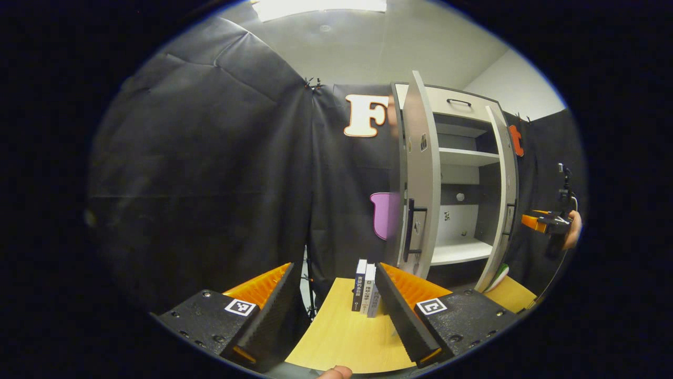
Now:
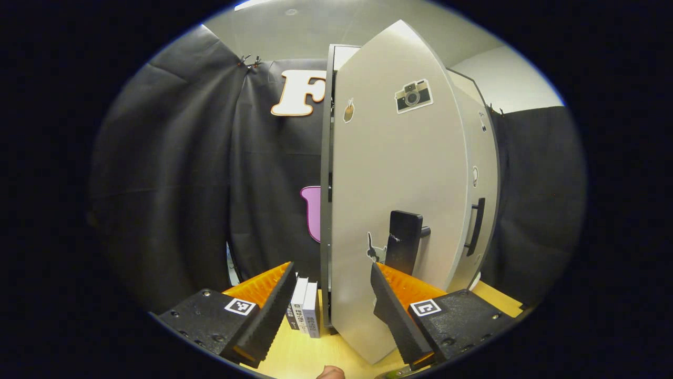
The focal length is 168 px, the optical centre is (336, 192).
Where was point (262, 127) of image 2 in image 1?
[334, 144]
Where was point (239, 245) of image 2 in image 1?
[316, 239]
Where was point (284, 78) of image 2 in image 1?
[348, 102]
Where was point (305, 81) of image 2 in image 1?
[367, 106]
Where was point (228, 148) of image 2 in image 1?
[310, 161]
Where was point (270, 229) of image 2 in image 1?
[342, 227]
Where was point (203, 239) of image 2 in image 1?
[293, 233]
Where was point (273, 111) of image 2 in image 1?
[346, 132]
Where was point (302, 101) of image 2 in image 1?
[367, 124]
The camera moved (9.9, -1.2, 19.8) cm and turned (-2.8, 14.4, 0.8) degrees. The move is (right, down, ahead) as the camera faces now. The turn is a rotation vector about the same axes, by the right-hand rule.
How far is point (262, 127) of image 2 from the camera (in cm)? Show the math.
Match in image 1: (334, 144)
Lens distortion: too large to triangulate
Estimated depth ~ 61.1 cm
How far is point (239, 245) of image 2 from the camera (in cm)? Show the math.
Match in image 1: (316, 239)
Lens distortion: too large to triangulate
Estimated depth ~ 59.4 cm
